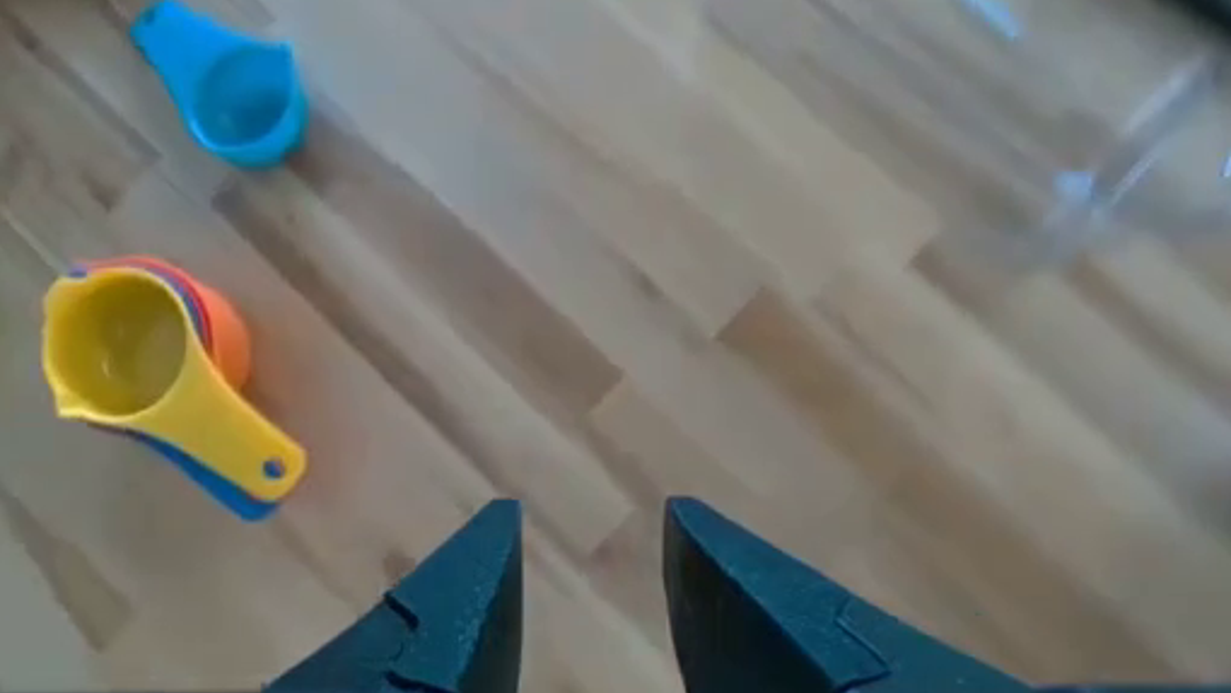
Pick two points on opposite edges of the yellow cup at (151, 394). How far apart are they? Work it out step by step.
Actual size ~ 14.0 cm
Opposite edges: (60, 280), (248, 516)
Size in the image = sqrt((248 - 60)**2 + (516 - 280)**2) = 302 px
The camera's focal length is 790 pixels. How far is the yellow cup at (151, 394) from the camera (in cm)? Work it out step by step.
Depth = focal length * actual size / size in the image = 790 * 14.0 / 302 = 36.6 cm
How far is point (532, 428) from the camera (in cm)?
40.0
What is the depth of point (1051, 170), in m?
0.38
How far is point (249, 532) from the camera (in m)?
0.41
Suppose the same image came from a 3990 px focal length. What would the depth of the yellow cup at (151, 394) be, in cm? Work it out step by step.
Depth = focal length * actual size / size in the image = 3990 * 14.0 / 302 = 185.0 cm
